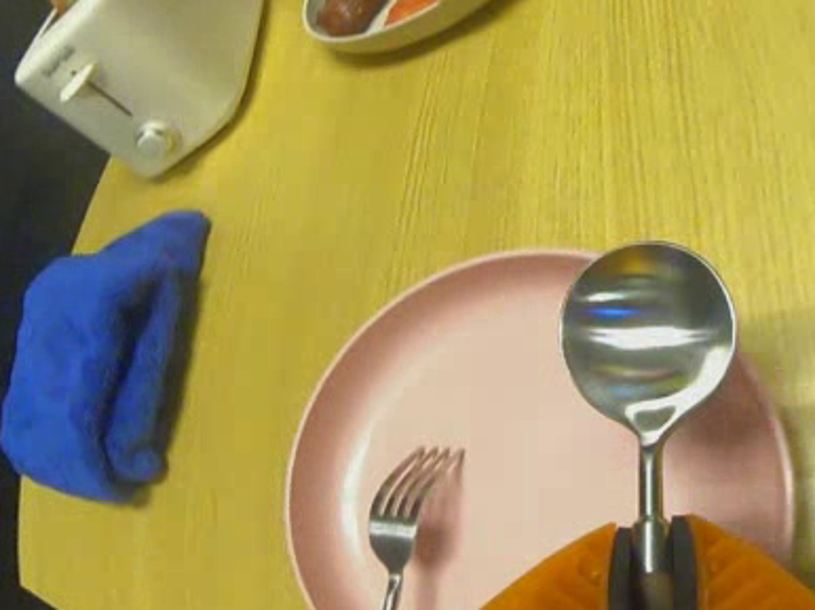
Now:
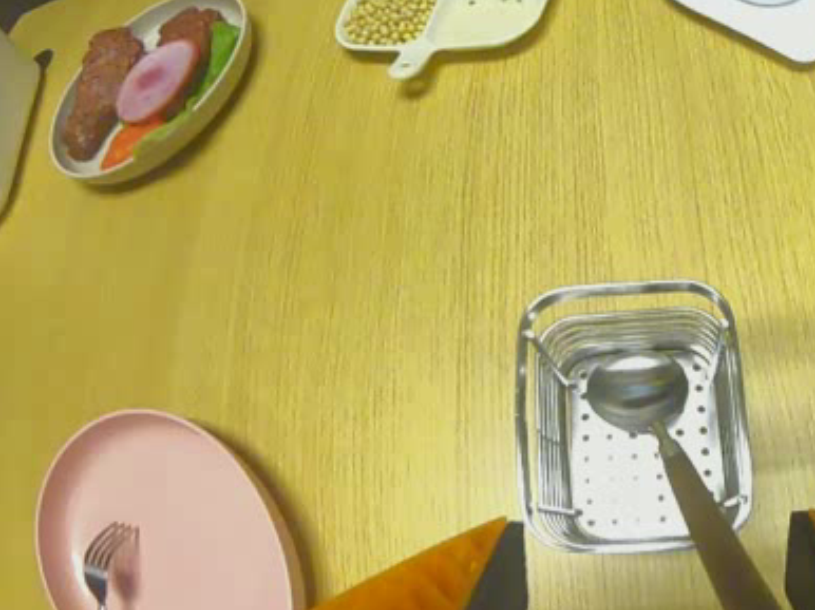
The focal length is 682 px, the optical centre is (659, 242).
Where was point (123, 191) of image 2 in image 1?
[412, 55]
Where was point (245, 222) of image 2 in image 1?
[604, 48]
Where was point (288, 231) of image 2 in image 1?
[670, 46]
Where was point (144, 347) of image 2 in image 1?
[463, 200]
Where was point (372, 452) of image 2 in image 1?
out of view
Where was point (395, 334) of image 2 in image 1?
out of view
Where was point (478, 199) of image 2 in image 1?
out of view
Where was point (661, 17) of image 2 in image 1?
out of view
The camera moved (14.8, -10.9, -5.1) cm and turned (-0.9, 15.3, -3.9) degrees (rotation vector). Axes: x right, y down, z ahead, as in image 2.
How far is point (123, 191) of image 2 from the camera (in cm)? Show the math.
Same point in image 1: (412, 55)
Lens distortion: too large to triangulate
Depth by eye ~ 38.1 cm
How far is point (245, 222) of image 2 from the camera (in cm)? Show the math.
Same point in image 1: (604, 48)
Lens distortion: too large to triangulate
Depth by eye ~ 36.3 cm
